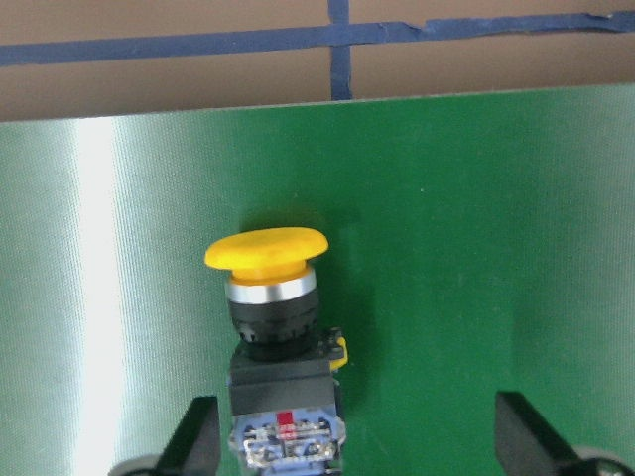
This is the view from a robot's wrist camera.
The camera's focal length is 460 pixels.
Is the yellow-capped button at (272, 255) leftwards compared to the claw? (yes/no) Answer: yes
